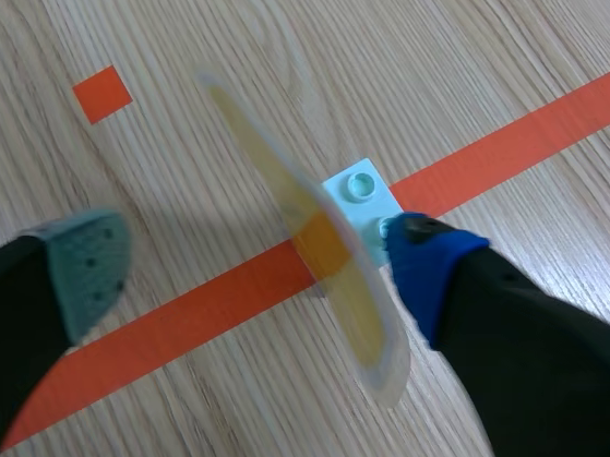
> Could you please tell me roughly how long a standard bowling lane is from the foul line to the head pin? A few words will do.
About 18 metres (60 feet)
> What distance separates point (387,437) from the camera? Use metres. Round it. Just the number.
0.16
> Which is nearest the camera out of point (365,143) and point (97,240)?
point (97,240)
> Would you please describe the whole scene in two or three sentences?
The camera looks down at a light wood-grain surface crossed diagonally by a red-orange stripe, with a small red-orange square near the upper left. A pale blue studded brick and a long, translucent, yellowish object are near the middle. Dark gripper fingers with teal and blue tips reach in from the left and right sides.
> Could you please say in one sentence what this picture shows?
A gripper with two dark fingers, one with a blue tip and one with a teal tip, is close to a pale blue toy brick and a translucent, yellowish flat object above a wood-grain surface.
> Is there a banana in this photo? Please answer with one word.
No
